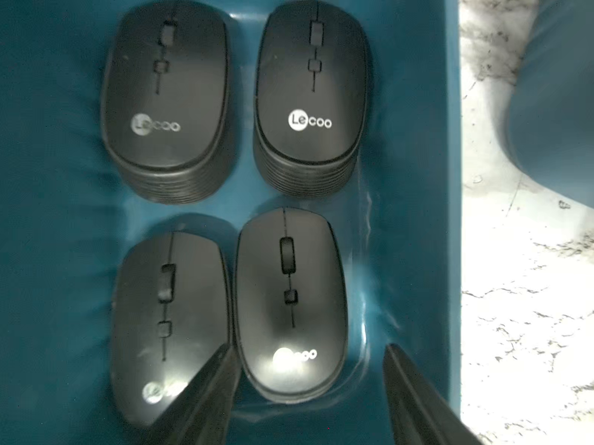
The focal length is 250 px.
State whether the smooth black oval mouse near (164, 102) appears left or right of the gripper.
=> left
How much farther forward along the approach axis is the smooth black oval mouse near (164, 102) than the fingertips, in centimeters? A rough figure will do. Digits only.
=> 6
